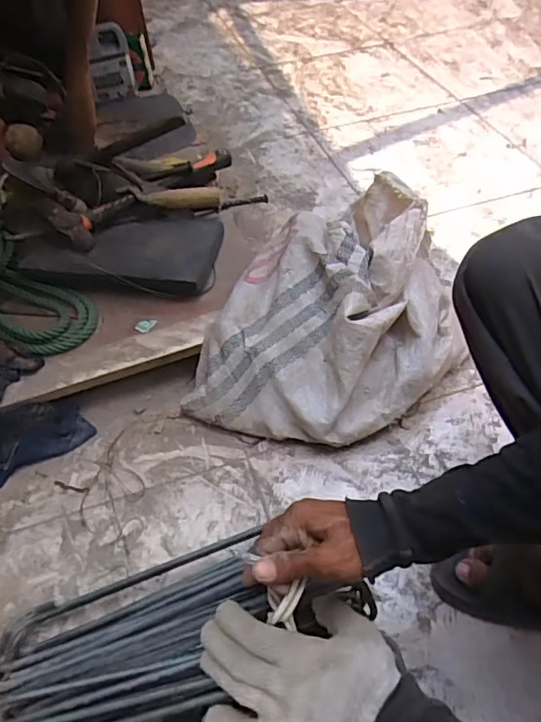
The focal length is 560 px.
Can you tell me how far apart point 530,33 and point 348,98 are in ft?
1.94

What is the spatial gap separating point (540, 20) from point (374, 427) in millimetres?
1559

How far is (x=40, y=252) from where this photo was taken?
2.891 feet

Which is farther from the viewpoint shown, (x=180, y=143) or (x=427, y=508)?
(x=180, y=143)

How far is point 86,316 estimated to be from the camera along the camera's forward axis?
2.777ft

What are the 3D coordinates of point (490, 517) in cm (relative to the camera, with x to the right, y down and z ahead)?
(16.5, 11.7, 42.1)

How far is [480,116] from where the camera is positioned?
131.1cm

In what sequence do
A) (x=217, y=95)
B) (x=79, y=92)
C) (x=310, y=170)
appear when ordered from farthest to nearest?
(x=217, y=95) → (x=310, y=170) → (x=79, y=92)

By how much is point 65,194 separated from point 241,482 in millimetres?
546

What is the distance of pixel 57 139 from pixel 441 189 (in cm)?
76.4

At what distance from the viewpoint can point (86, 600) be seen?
2.088ft

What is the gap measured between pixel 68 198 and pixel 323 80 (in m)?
0.88

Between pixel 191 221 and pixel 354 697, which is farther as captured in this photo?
pixel 191 221

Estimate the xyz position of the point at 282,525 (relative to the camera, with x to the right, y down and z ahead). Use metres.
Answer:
(0.009, 0.133, 0.457)

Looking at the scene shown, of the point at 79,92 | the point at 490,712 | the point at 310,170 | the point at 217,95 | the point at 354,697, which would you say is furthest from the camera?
the point at 217,95

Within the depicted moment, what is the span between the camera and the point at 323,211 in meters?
1.11

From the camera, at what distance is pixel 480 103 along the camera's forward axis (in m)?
1.35

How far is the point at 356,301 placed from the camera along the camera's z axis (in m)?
0.69

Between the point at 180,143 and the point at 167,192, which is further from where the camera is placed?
the point at 180,143

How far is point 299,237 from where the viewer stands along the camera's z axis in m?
0.79

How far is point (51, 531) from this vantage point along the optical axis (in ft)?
2.36

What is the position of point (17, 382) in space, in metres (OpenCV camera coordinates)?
(-0.353, 0.030, 0.782)

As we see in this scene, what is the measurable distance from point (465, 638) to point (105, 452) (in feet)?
1.65
